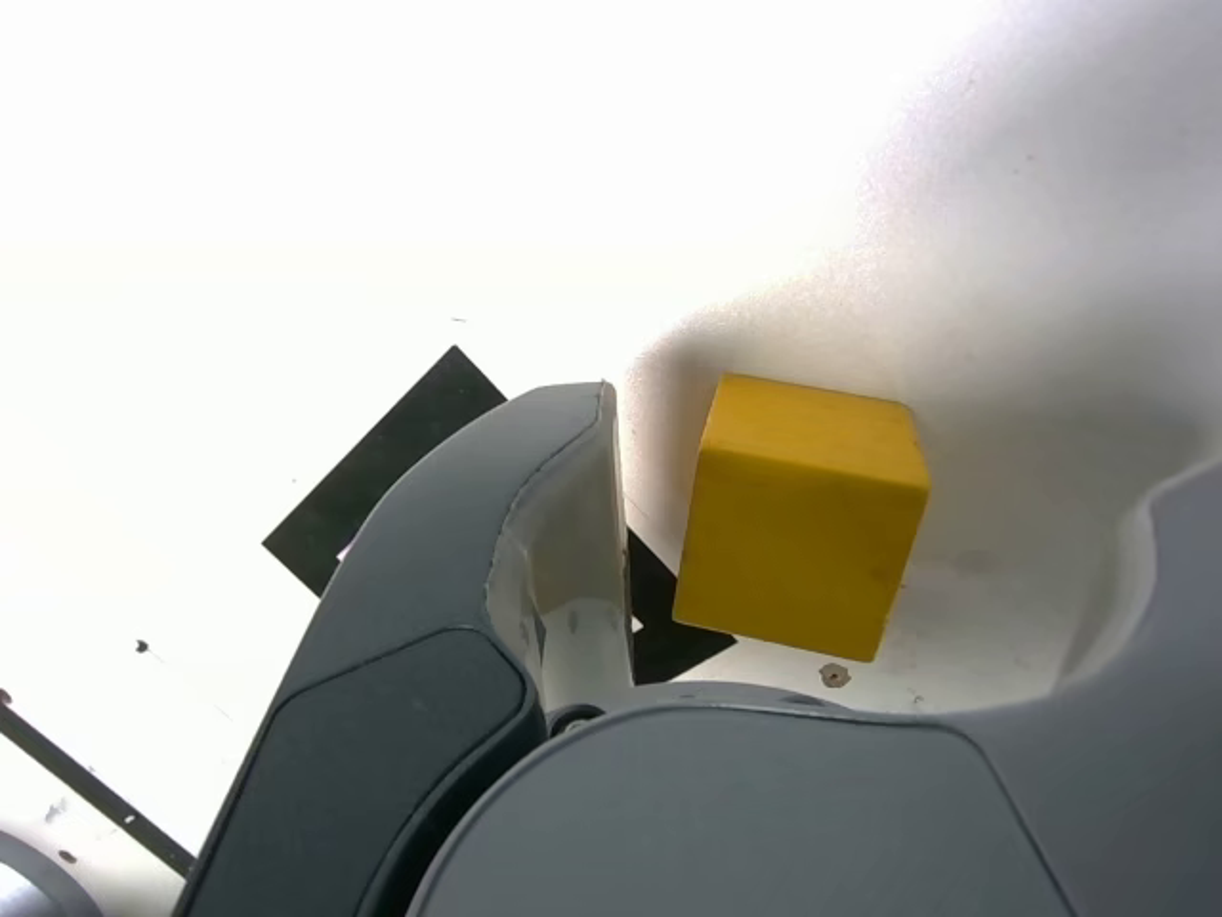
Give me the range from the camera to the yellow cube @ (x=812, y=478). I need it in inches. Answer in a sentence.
The yellow cube @ (x=812, y=478) appears at a camera distance of 5.1 inches.

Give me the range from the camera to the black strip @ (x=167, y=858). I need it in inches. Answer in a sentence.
The black strip @ (x=167, y=858) appears at a camera distance of 12.7 inches.

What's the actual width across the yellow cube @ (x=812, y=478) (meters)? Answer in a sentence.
A grasp on the yellow cube @ (x=812, y=478) requires a jaw opening of about 0.039 meters.

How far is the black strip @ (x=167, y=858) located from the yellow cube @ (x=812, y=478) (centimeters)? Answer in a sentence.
The black strip @ (x=167, y=858) and the yellow cube @ (x=812, y=478) sit about 34.3 centimeters from each other.

